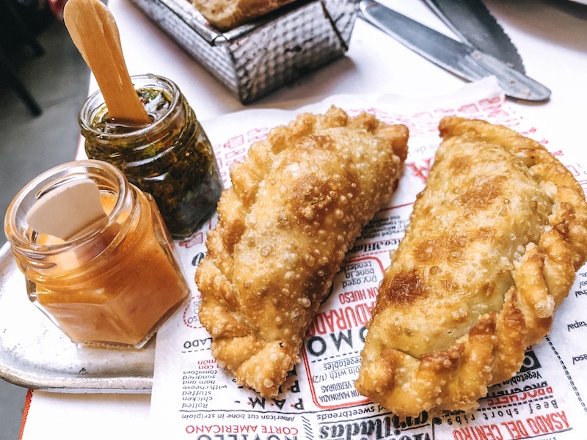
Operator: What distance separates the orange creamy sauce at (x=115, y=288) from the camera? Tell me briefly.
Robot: That's 8.7 inches.
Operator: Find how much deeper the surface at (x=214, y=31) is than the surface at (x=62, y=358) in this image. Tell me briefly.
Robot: Around 1.5 inches deeper.
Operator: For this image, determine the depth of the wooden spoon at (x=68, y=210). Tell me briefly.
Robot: 8.3 inches from the camera.
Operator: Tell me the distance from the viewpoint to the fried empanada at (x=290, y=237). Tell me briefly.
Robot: Depth: 9.1 inches.
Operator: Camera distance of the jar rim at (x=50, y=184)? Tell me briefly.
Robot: That's 9.1 inches.
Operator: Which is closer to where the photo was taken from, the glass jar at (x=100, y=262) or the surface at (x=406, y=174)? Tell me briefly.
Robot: It's the glass jar at (x=100, y=262).
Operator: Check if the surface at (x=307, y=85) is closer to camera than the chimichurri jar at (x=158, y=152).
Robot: No.
